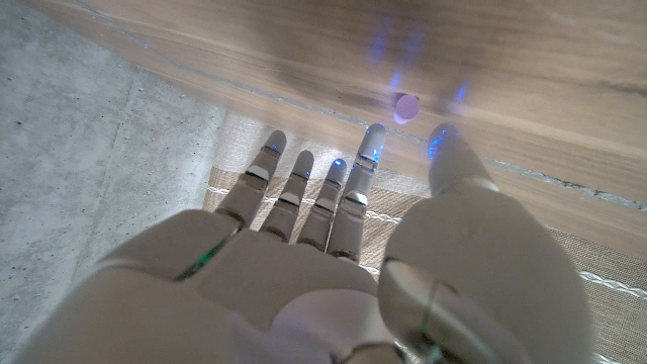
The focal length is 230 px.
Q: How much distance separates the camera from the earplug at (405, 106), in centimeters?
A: About 13.4 cm from the camera.
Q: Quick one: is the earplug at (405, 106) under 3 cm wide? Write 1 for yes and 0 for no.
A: 1
